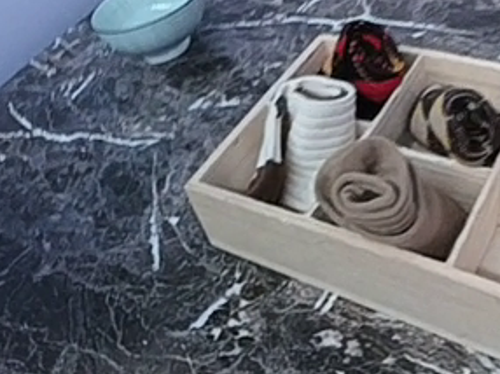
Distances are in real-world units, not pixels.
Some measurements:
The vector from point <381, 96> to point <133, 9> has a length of 30.8cm.
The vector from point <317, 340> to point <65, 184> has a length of 25.4cm.
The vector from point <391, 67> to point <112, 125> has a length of 25.8cm.
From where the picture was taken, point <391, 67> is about 34.1cm away.
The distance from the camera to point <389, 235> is 26.0cm.
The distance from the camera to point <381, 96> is 35.0cm.
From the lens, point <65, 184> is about 46.2cm away.
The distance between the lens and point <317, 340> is 30.5cm.
